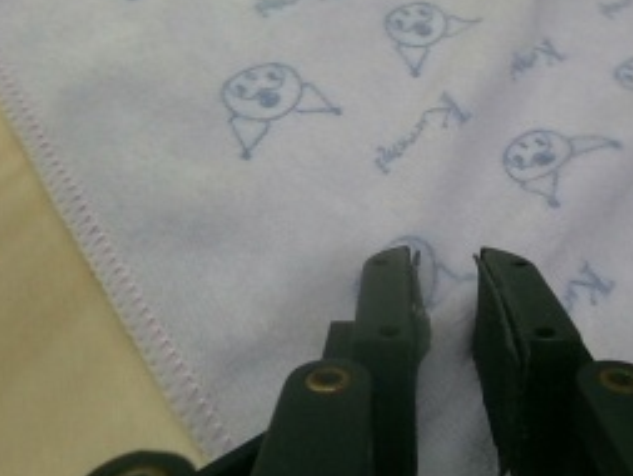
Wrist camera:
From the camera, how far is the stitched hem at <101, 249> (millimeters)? approx. 108 millimeters
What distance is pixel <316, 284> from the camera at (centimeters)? approx. 11.5 centimeters
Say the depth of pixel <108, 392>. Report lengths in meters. approx. 0.116 meters
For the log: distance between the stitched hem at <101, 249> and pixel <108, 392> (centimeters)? approx. 3.0 centimeters
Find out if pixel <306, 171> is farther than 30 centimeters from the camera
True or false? false
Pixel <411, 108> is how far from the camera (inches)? approx. 6.4 inches
